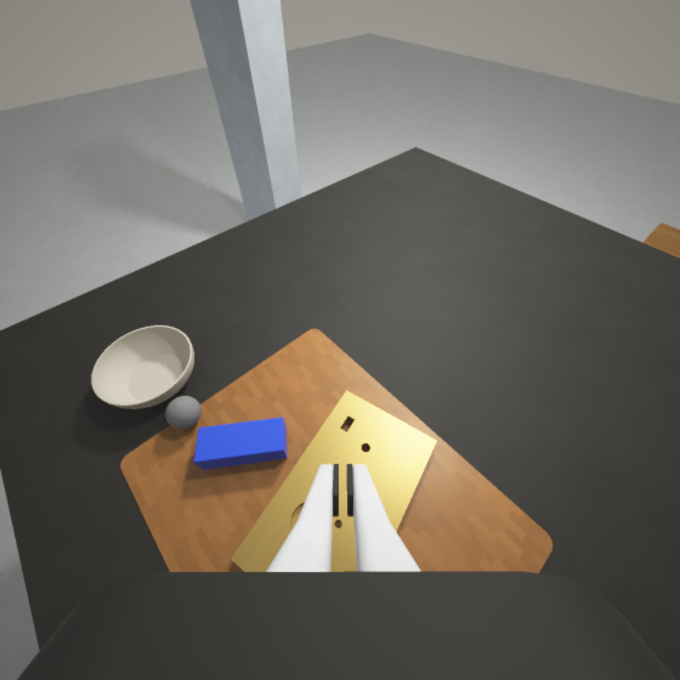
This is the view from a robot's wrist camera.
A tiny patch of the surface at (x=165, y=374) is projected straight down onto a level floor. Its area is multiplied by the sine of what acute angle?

90 deg

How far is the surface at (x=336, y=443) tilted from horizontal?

0 deg

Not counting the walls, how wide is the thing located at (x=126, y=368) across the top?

12 cm

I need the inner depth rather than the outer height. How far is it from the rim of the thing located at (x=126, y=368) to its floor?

4 cm

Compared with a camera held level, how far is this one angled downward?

53 deg

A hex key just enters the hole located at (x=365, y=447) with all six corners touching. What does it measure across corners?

1 cm

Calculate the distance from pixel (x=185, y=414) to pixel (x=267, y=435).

10 cm

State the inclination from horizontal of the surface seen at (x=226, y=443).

0 deg

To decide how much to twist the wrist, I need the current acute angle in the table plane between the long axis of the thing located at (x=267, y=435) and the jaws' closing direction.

8 deg

